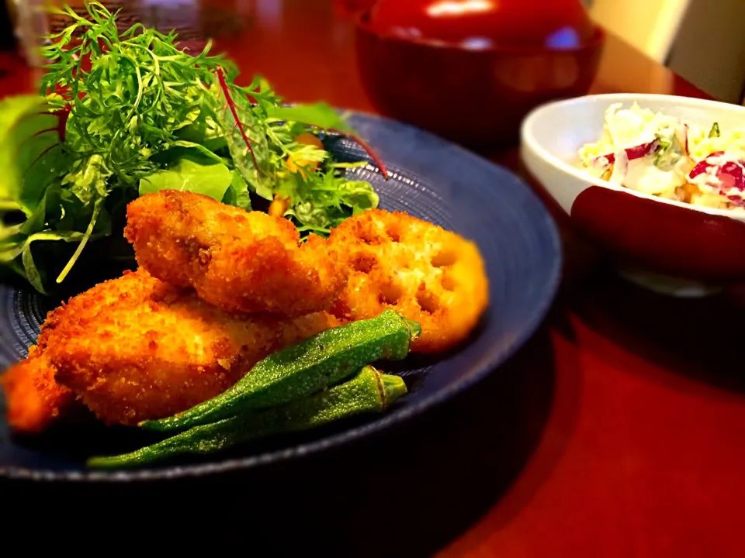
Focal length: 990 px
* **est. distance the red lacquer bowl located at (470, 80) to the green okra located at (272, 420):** 205 mm
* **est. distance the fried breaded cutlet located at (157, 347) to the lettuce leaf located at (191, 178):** 98 mm
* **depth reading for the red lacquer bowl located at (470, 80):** 434 mm
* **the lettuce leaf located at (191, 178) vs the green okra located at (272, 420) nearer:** The green okra
